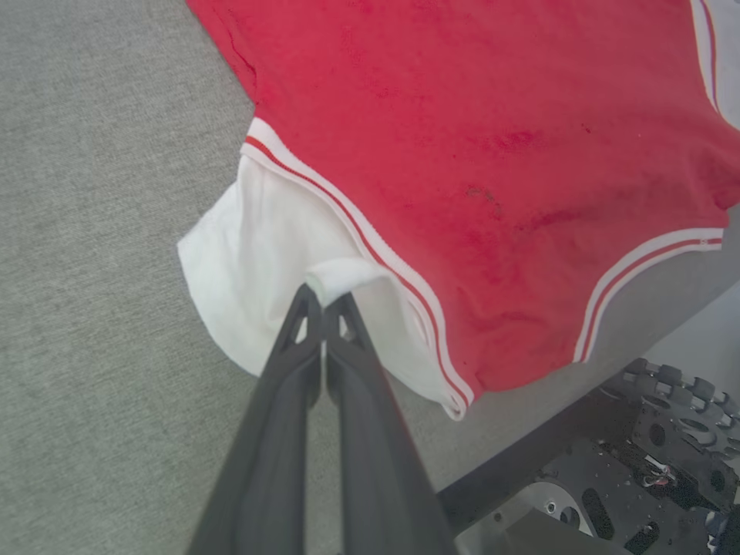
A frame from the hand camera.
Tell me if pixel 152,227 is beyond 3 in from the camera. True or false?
true
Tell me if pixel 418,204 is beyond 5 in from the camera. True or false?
true
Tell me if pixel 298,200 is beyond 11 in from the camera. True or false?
false
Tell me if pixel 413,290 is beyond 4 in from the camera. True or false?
true
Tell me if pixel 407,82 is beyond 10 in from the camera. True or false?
false
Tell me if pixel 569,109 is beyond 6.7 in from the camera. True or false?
true
